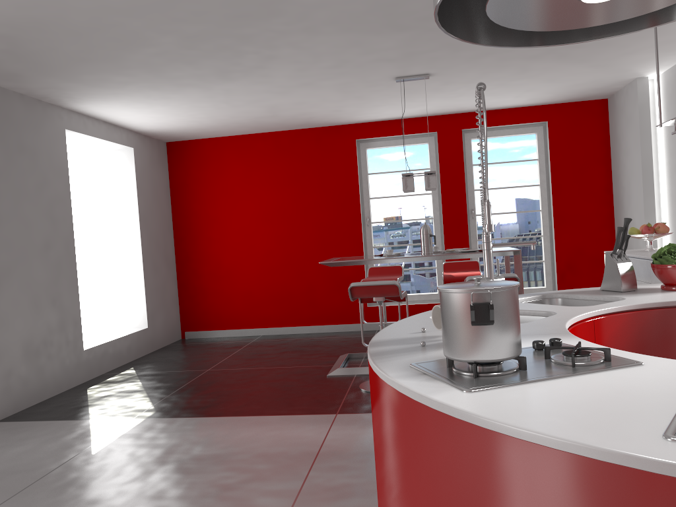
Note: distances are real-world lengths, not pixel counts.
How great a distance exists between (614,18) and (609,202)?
6172 millimetres

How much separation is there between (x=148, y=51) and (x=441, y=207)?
413 cm

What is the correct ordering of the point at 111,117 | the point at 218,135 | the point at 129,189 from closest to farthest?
the point at 111,117
the point at 129,189
the point at 218,135

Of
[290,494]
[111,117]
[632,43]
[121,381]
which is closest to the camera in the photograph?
[290,494]

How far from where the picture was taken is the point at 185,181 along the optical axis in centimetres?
766

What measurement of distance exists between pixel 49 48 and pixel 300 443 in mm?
3054

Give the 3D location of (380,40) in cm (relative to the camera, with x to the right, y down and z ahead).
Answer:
(31, -153, 422)

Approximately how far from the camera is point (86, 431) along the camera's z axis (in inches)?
158

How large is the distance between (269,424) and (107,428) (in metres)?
1.15

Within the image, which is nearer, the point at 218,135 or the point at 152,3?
the point at 152,3

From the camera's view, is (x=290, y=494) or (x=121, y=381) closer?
(x=290, y=494)

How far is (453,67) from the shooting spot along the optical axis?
5.05 metres

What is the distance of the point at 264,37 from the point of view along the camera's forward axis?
3.99 meters

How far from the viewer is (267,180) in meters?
7.50

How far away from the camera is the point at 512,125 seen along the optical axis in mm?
7052

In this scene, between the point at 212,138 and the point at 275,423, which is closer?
the point at 275,423

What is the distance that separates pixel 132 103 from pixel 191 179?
215 centimetres

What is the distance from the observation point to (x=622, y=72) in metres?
5.68

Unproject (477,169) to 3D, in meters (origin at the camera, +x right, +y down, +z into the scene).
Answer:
(1.72, -1.04, 7.23)

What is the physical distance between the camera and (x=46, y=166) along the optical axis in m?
5.20

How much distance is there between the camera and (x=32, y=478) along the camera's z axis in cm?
323

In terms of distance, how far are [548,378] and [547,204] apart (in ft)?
20.6

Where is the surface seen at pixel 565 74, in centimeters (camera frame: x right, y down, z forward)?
(218, -171, 560)
